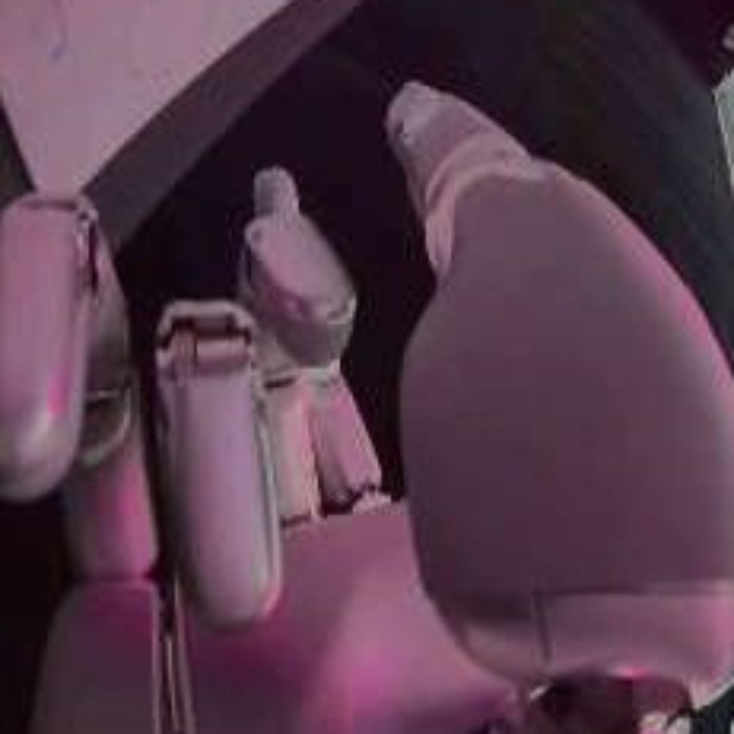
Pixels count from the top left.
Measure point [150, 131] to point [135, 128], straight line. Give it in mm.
29 millimeters
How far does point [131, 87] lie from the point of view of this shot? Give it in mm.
166 millimeters
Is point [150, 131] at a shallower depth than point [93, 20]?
no
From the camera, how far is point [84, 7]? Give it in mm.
108 millimeters
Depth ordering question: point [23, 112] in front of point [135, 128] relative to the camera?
yes
